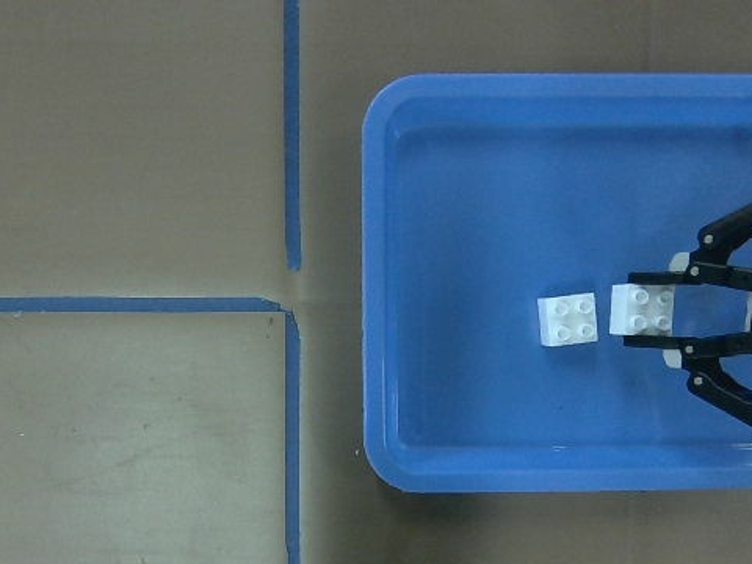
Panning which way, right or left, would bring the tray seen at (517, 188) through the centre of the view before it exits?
right
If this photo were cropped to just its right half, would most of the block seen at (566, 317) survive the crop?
yes
